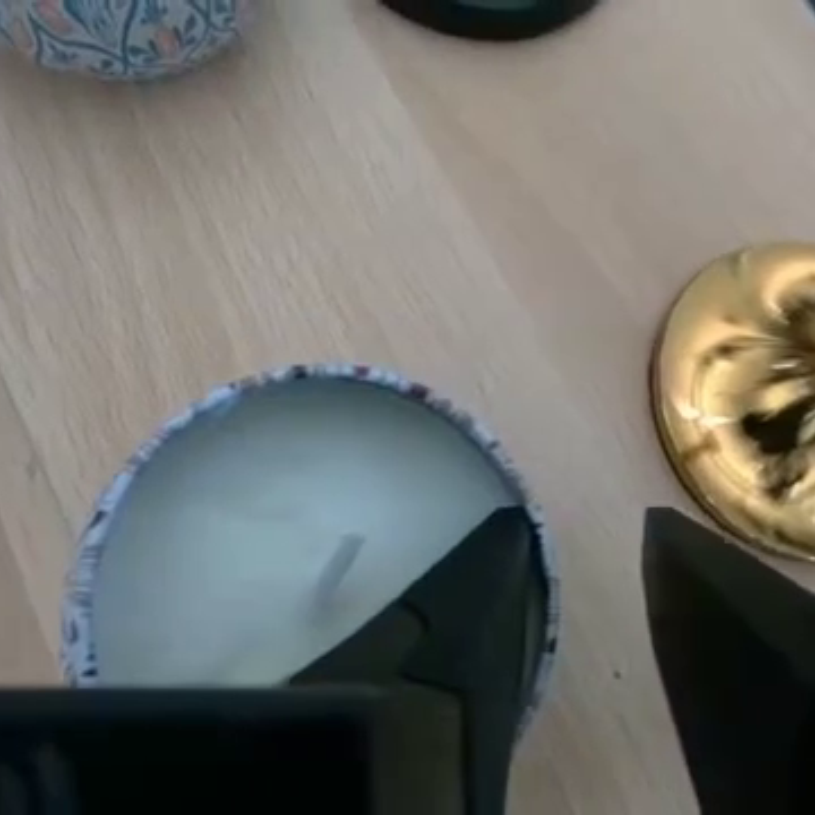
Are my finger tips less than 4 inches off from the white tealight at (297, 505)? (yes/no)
Yes
